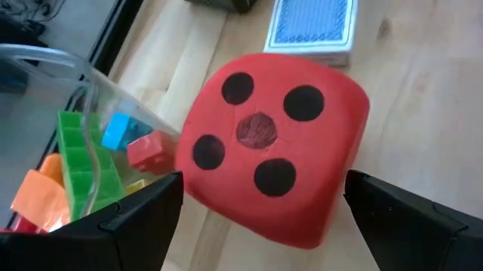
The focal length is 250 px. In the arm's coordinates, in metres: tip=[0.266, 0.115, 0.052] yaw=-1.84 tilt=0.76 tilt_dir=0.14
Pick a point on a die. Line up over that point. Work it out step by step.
Die: at (263, 143)
Where the gripper would land: (266, 180)
Error right in the picture ≈ 0.002 m
Error up in the picture ≈ 0.014 m
Picture right, in the arm's axes = (cos(yaw), sin(yaw)) = (cos(-1.84), sin(-1.84)) = (-0.266, -0.964)
Picture up, in the arm's axes = (-sin(yaw), cos(yaw)) = (0.964, -0.266)
Move = error right * picture right + error up * picture up = 0.002 * (-0.266, -0.964) + 0.014 * (0.964, -0.266) = (0.013, -0.006) m
Goal = tip + move = (0.266, 0.115) + (0.013, -0.006) = (0.279, 0.109) m
Distance to move = sqrt(0.013^2 + (-0.006)^2) = 0.014 m
Lined up already (within 0.02 m)? 0.014 < 0.02, so yes
